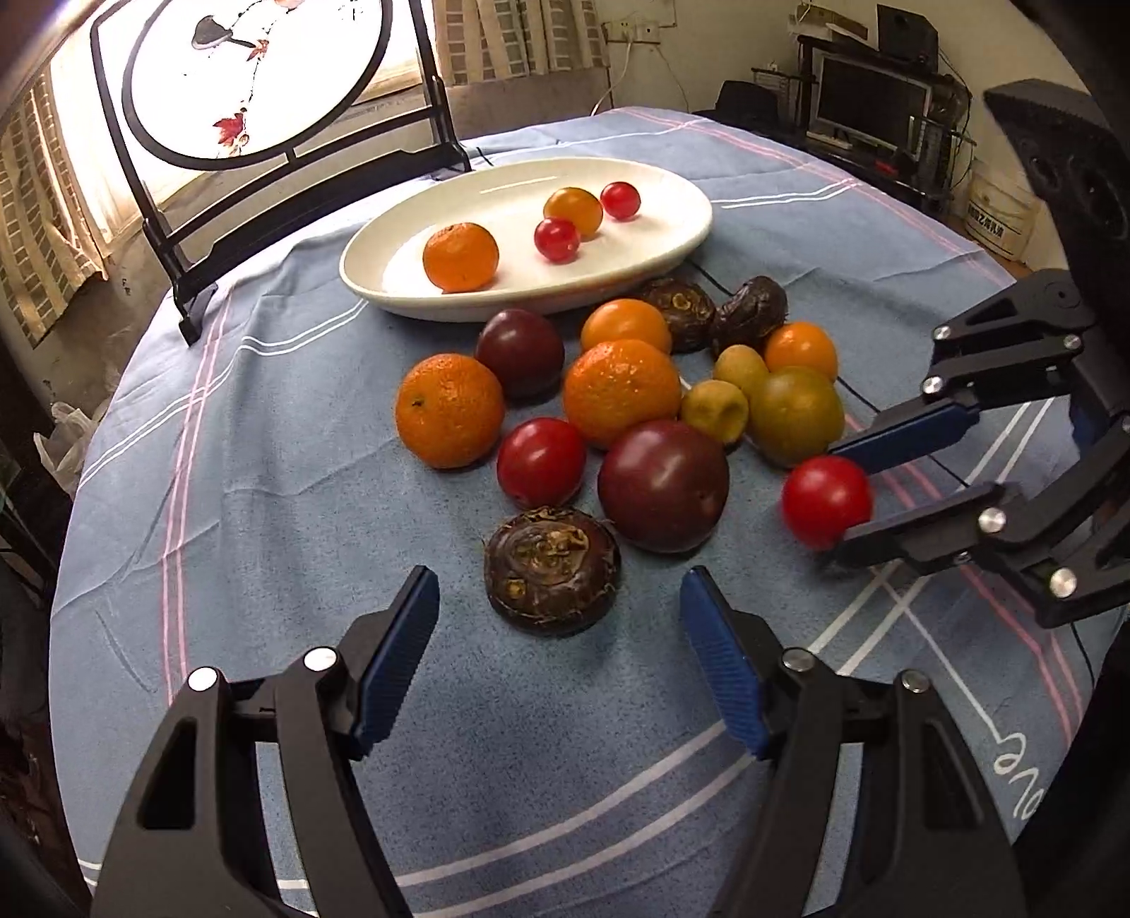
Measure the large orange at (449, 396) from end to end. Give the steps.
Real size ≈ 4.3 cm
Opposite edges: (449, 354), (449, 467)
Size in pixels = 467 - 354 = 113 px
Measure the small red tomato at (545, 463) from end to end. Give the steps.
Real size ≈ 3.0 cm
Opposite edges: (496, 463), (585, 463)
Size in pixels = 585 - 496 = 89 px
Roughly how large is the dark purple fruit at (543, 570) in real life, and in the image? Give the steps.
Real size ≈ 4.0 cm
Opposite edges: (485, 567), (618, 575)
Size in pixels = √((618 - 485)² + (575 - 567)²) = 133 px
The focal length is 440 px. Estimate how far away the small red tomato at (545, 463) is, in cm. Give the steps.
Depth = focal length · real size / size in pixels = 440 · 3.0 / 89 = 14.8 cm
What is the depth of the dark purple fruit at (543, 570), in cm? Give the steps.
Depth = focal length · real size / size in pixels = 440 · 4.0 / 133 = 13.2 cm
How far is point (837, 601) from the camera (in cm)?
11.7
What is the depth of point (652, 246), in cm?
25.6
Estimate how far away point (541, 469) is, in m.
0.139
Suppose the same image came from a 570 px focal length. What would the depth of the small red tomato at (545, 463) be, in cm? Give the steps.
Depth = focal length · real size / size in pixels = 570 · 3.0 / 89 = 19.2 cm
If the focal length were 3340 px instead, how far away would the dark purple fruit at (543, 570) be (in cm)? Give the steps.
Depth = focal length · real size / size in pixels = 3340 · 4.0 / 133 = 100.5 cm
